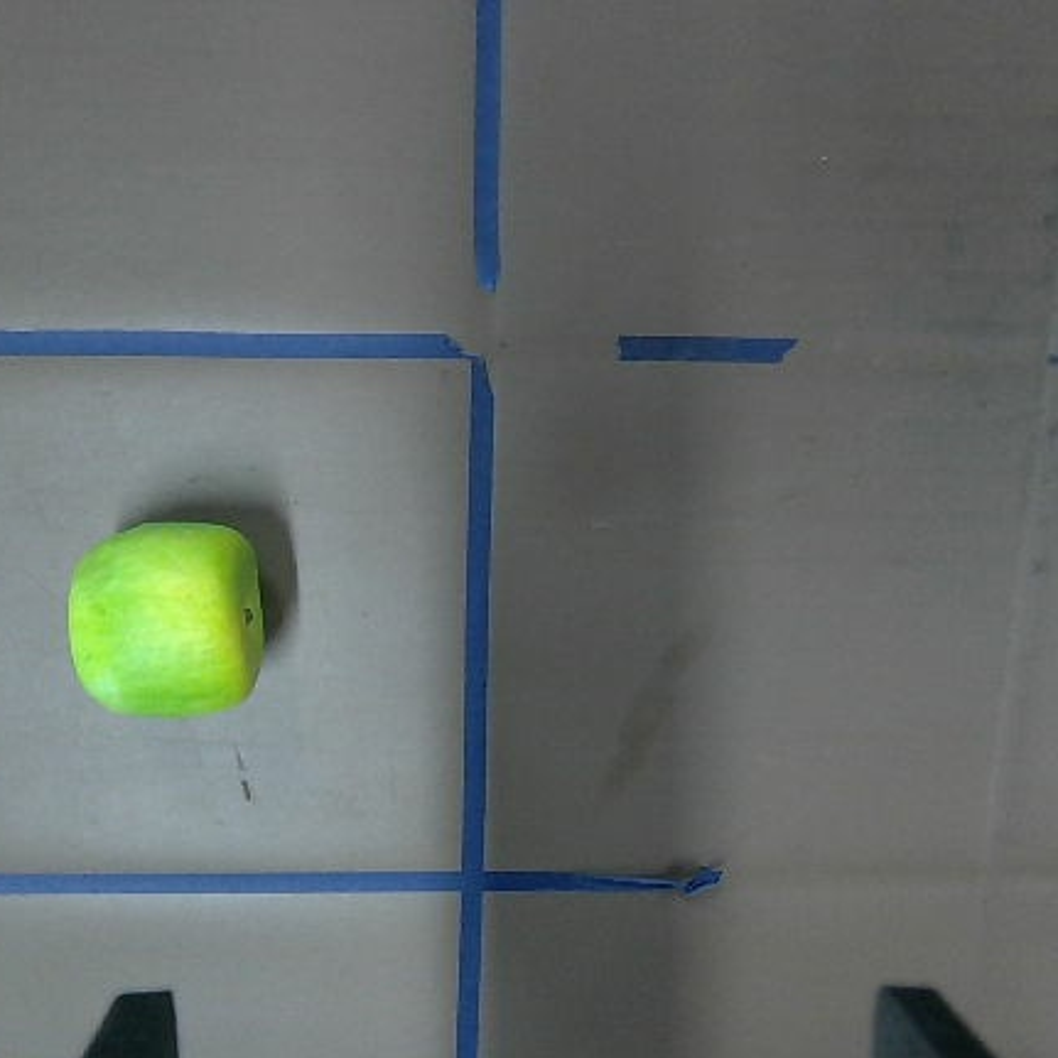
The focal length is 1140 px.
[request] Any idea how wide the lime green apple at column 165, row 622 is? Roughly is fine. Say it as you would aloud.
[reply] Seventy-four millimetres.
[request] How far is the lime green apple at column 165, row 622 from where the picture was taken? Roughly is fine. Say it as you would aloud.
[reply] Four hundred thirteen millimetres.
